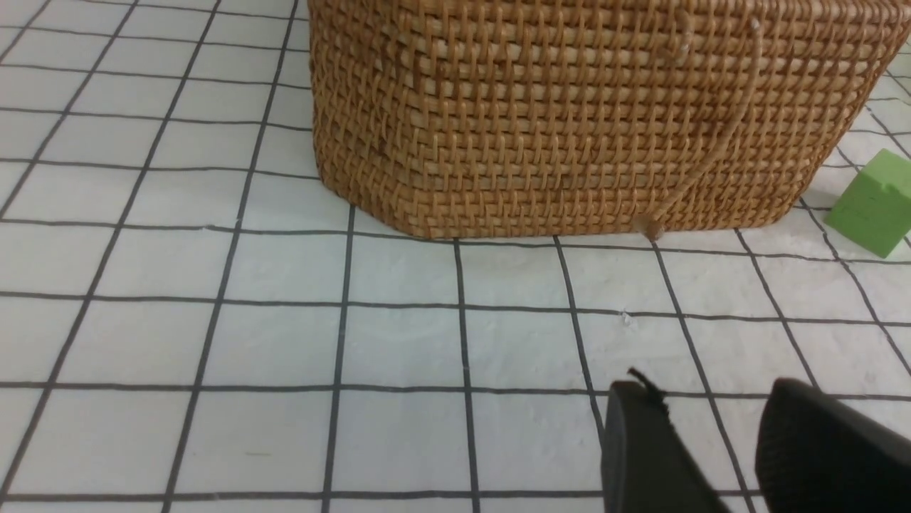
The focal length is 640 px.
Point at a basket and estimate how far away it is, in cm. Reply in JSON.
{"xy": [583, 115], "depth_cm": 25.2}
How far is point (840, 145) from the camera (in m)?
0.387
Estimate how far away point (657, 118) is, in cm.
25.8
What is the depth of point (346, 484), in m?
0.204
